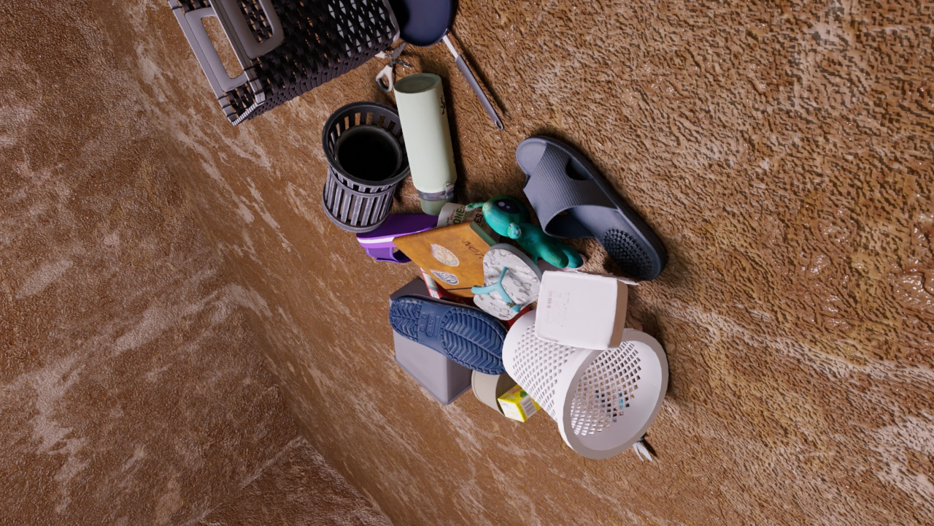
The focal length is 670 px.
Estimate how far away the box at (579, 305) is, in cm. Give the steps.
Opposite edges: (537, 303), (625, 317)
Actual span across the view ~ 12.2 cm
Span in the image = sqrt((625 - 537)**2 + (317 - 303)**2) = 89 px
Distance from the camera = focal length * actual span / span in the image = 670 * 12.2 / 89 = 91.8 cm
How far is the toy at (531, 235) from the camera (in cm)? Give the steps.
Opposite edges: (487, 200), (576, 267)
Actual span across the view ~ 16.1 cm
Span in the image = sqrt((576 - 487)**2 + (267 - 200)**2) = 111 px
Distance from the camera = focal length * actual span / span in the image = 670 * 16.1 / 111 = 97.2 cm
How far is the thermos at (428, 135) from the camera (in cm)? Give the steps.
Opposite edges: (410, 74), (439, 213)
Actual span across the view ~ 23.1 cm
Span in the image = sqrt((439 - 410)**2 + (213 - 74)**2) = 142 px
Distance from the camera = focal length * actual span / span in the image = 670 * 23.1 / 142 = 109.0 cm
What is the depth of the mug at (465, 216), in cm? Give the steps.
Opposite edges: (437, 217), (498, 238)
Actual span across the view ~ 10.7 cm
Span in the image = sqrt((498 - 437)**2 + (238 - 217)**2) = 65 px
Distance from the camera = focal length * actual span / span in the image = 670 * 10.7 / 65 = 110.3 cm
